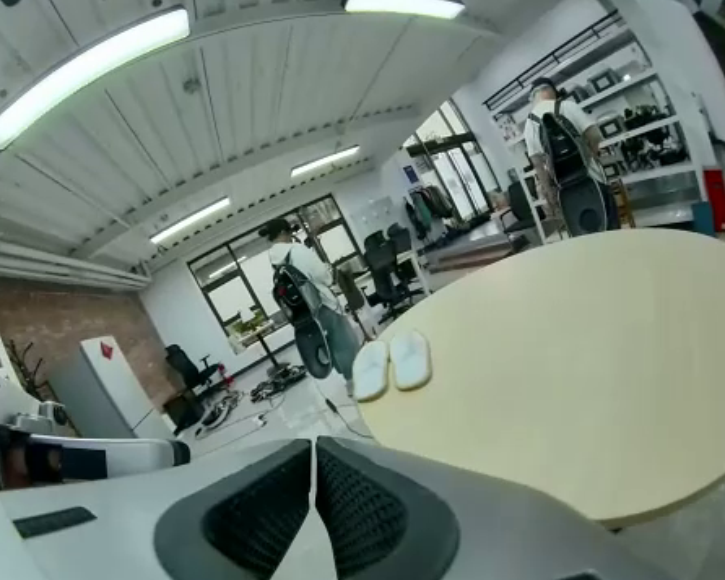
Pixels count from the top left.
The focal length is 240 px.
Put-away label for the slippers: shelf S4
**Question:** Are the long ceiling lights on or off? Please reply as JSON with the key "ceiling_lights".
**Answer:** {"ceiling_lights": "on"}

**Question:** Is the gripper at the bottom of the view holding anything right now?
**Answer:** No, nothing

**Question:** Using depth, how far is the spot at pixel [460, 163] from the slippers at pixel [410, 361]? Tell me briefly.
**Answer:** 7.18 metres or so.

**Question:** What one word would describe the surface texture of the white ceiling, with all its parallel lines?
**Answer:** ridged

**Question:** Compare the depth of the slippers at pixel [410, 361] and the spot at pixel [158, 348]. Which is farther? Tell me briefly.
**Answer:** The spot at pixel [158, 348] lies farther out.

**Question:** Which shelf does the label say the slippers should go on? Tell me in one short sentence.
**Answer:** The slippers should go on shelf S4.

